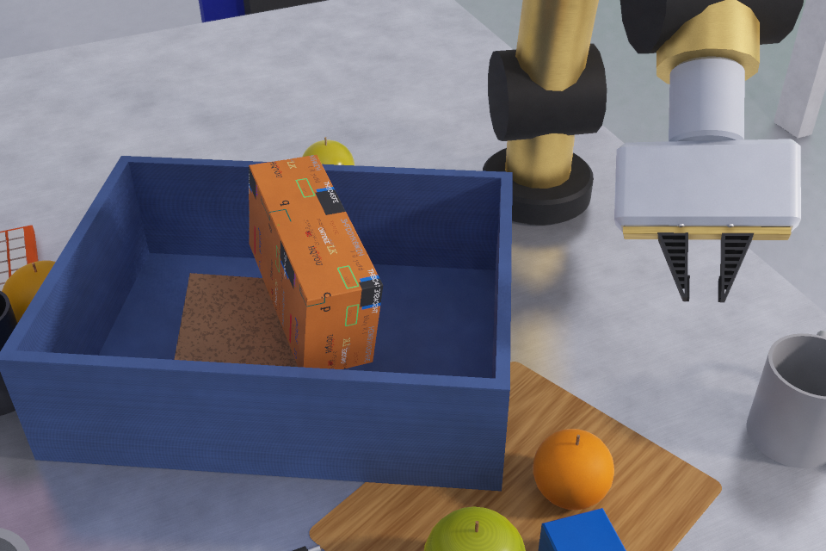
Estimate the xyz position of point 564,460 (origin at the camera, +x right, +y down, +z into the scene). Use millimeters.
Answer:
(118, 144, 735)

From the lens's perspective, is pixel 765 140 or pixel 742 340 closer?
pixel 765 140

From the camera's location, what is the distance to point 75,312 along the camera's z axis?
33.46 inches

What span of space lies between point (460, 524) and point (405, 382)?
11.2 cm

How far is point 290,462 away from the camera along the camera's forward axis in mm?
783

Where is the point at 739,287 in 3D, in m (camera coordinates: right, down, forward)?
(0.342, 0.012, 0.986)

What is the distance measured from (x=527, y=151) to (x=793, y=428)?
420 mm

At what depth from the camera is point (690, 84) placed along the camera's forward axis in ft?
2.27

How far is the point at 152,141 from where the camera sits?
48.06 inches

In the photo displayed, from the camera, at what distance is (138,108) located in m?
1.29

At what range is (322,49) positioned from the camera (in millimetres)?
1427

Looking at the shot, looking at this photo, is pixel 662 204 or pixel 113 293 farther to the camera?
pixel 113 293

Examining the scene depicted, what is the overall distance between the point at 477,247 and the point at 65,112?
0.65 m

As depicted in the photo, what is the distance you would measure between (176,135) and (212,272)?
1.003 feet

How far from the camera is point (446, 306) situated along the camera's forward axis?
959mm

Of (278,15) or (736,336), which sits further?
(278,15)

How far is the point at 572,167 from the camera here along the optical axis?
1.10 meters
